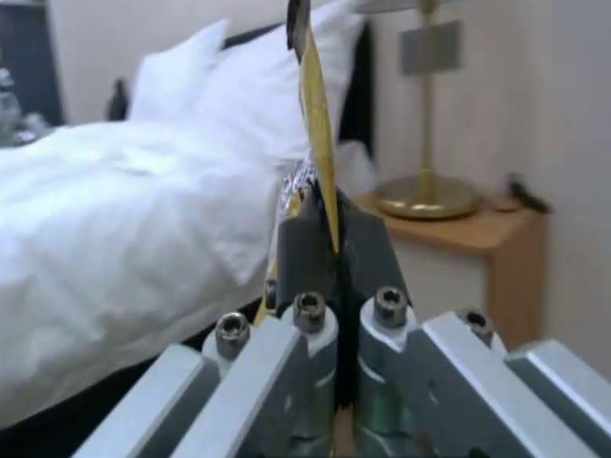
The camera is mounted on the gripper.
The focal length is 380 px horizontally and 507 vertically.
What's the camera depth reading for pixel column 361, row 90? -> Depth: 120.1 centimetres.
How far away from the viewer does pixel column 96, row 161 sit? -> Around 88.9 centimetres.
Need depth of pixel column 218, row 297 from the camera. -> Its depth is about 78.8 centimetres.
